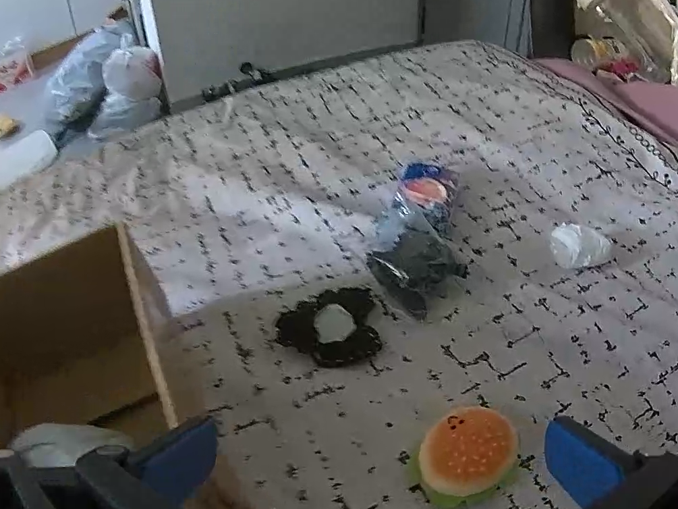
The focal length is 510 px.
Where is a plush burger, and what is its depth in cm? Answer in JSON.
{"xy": [467, 456], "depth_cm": 26.6}
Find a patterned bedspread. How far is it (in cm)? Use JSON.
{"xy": [525, 134], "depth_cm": 53.0}
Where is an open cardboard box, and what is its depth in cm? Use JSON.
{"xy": [52, 337], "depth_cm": 30.9}
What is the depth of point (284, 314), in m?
0.342
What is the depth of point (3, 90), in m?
1.706
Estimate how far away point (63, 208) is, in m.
0.461
